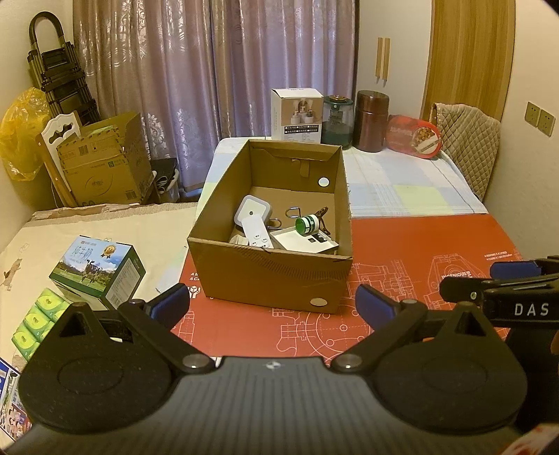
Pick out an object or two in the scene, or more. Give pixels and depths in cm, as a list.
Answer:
- corrugated box [276, 270]: 32.9 cm

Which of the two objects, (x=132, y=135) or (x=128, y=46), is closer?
(x=132, y=135)

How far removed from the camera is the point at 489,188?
954mm

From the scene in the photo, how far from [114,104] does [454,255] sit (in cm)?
202.2

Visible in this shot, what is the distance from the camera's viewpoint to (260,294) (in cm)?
37.0

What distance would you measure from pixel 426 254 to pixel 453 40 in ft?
2.740

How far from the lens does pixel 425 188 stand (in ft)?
2.128

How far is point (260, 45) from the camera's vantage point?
1.329 metres

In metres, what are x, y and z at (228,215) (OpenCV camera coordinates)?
(-0.085, -0.013, 0.491)

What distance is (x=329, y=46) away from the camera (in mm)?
1337

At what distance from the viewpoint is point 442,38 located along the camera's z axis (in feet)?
2.011

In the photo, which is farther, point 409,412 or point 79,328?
point 79,328

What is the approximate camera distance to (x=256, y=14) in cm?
118.5

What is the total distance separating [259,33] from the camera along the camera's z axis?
4.194 feet

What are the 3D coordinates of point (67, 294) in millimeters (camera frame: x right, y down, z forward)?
(-651, 228, 610)

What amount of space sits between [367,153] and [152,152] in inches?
61.37

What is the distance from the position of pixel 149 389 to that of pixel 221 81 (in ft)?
5.386

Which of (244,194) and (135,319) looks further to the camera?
(244,194)
